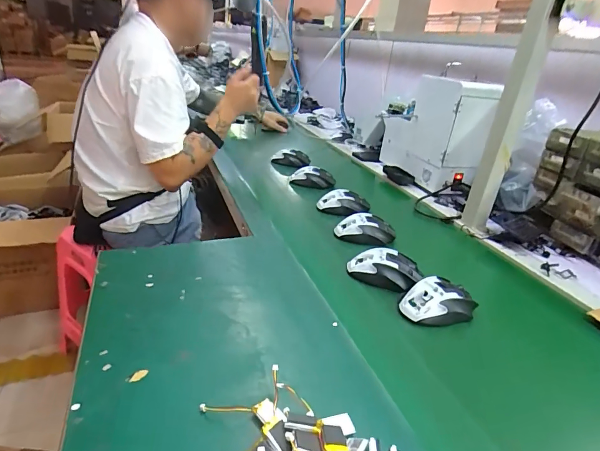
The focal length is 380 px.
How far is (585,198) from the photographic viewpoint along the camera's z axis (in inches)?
27.28

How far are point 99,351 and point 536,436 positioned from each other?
0.717 metres

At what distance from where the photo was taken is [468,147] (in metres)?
0.936

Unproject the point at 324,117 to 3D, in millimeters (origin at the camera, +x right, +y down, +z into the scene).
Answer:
(110, -497, 1728)

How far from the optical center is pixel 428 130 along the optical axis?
1004 mm

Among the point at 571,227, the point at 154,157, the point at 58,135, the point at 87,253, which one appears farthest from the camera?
the point at 58,135

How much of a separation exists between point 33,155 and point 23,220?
92.3cm

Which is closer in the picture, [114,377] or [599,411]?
[114,377]

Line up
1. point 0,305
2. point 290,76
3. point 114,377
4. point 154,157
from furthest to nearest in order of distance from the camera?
1. point 290,76
2. point 0,305
3. point 154,157
4. point 114,377

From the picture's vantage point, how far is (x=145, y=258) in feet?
1.922

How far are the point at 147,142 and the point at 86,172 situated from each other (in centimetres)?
25.6

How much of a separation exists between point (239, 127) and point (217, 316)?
4.149ft

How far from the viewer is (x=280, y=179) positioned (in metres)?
1.046

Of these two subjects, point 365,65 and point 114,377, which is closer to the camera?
point 114,377

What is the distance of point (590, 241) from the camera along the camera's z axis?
723 mm

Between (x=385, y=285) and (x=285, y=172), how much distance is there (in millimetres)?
611

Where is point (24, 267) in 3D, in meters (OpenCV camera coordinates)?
(-1.061, 0.160, 1.447)

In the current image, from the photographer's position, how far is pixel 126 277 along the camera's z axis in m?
0.541

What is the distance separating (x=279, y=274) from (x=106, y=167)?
72.0 centimetres

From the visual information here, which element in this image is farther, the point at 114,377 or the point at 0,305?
the point at 0,305

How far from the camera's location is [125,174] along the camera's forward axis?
1.030 meters

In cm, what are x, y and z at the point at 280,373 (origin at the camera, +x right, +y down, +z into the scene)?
(-2.2, 16.2, 41.3)

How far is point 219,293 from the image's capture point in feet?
1.729
